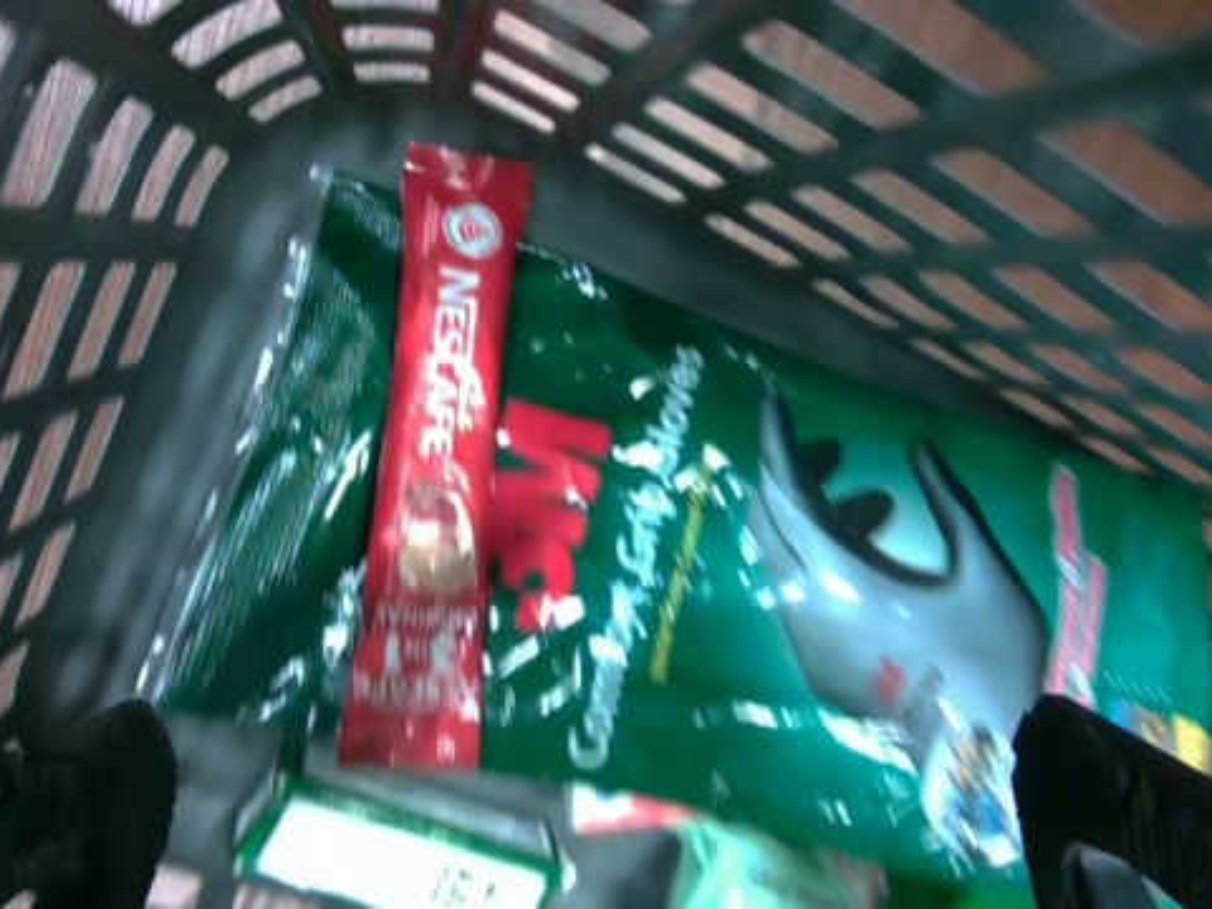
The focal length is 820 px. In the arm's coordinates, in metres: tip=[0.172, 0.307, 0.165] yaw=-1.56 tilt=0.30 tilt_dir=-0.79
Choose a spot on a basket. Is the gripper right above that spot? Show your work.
Basket: at (1041, 203)
Going straight down, the gripper lands at: (488, 466)
Gap right in the image ≈ 0.075 m
Gap up in the image ≈ 0.064 m
Image right, in the arm's axes = (cos(yaw), sin(yaw)) = (cos(-1.56), sin(-1.56)) = (0.011, -1.000)
Image up, in the arm's axes = (-sin(yaw), cos(yaw)) = (1.000, 0.011)
Move = gap right * image right + gap up * image up = 0.075 * (0.011, -1.000) + 0.064 * (1.000, 0.011) = (0.065, -0.074) m
Target = tip + move = (0.172, 0.307) + (0.065, -0.074) = (0.237, 0.233) m
Distance to move = sqrt(0.065^2 + (-0.074)^2) = 0.098 m
Lined up (within 0.02 m)? 0.098 >= 0.02, so no
